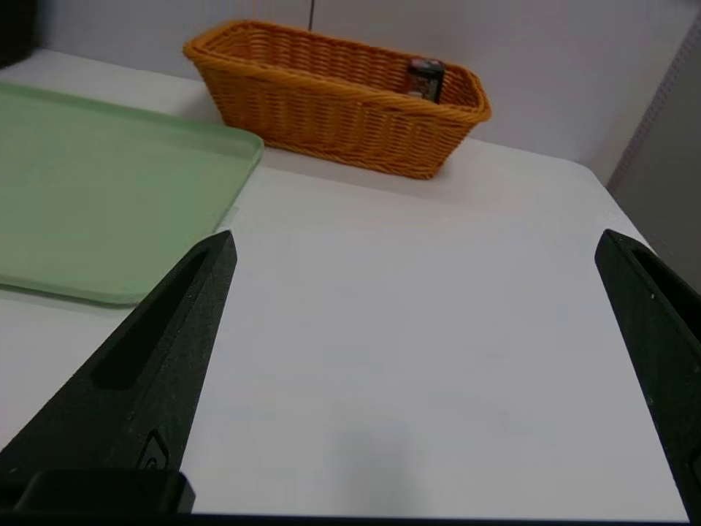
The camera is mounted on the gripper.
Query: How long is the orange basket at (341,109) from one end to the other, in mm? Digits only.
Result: 265
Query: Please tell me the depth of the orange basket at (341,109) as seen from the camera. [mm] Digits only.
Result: 440
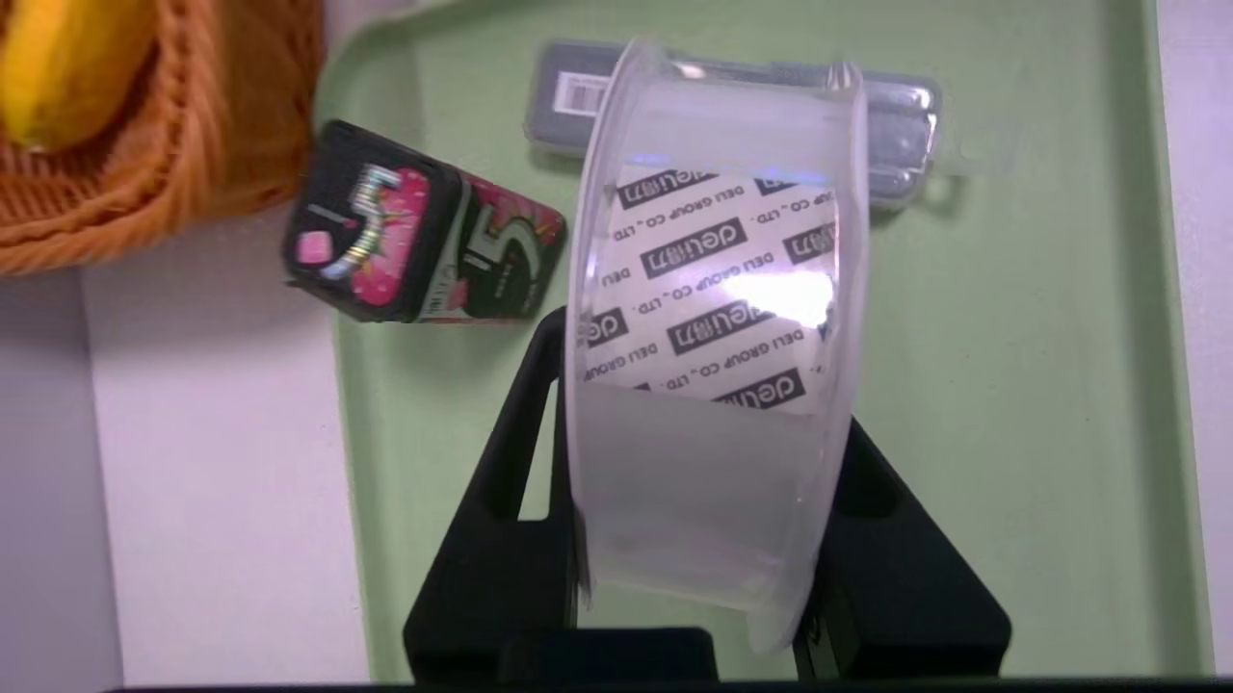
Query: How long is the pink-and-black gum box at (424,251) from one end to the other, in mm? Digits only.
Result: 81
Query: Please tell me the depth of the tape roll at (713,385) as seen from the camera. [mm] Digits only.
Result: 77
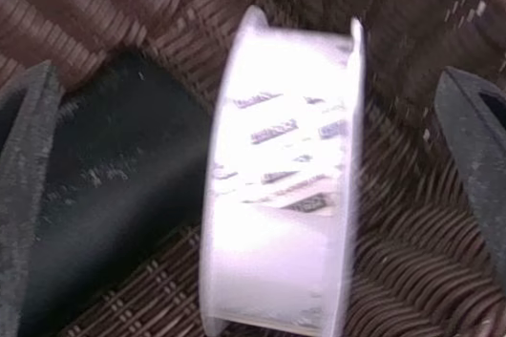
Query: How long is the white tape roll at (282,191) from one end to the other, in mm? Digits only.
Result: 87
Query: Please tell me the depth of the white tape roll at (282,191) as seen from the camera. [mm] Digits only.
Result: 162
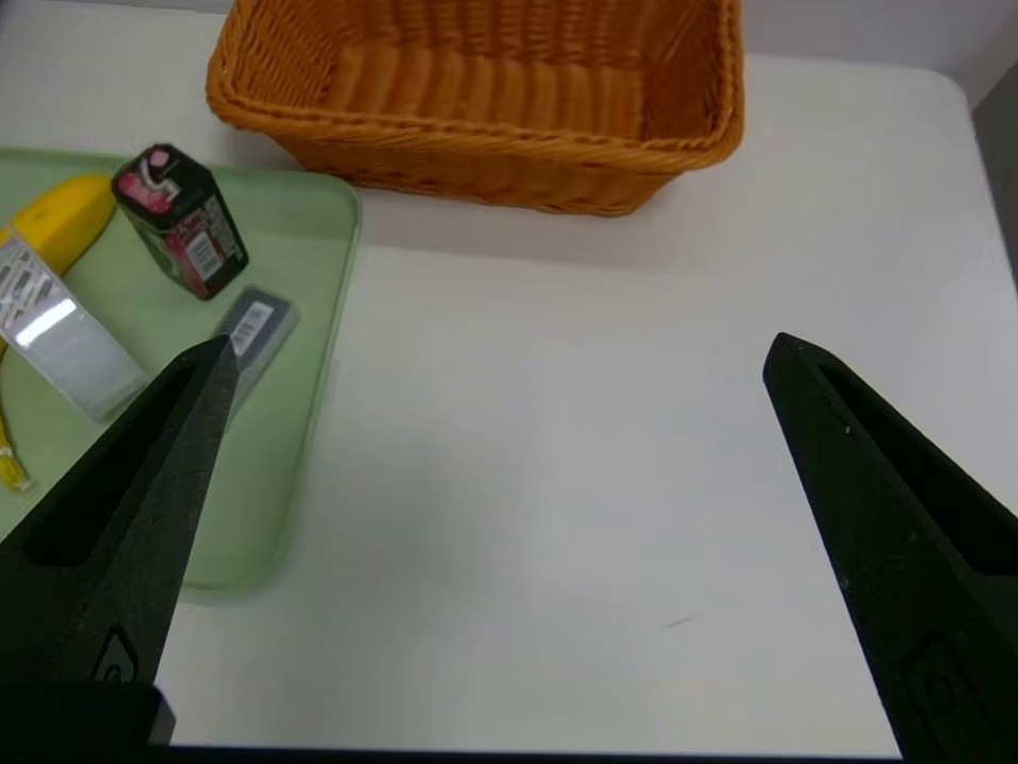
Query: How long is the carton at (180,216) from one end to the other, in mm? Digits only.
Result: 84
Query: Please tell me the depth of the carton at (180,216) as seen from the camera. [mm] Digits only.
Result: 352
